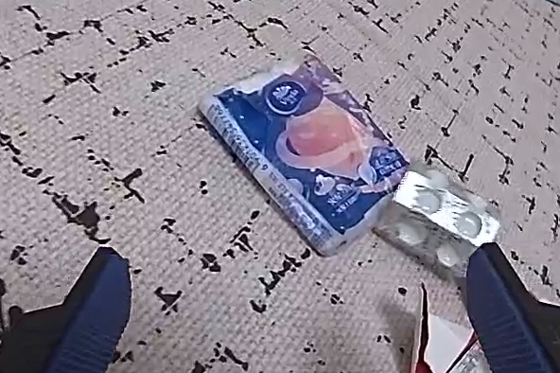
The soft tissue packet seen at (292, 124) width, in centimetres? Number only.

7.1

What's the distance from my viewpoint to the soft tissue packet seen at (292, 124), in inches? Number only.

8.4

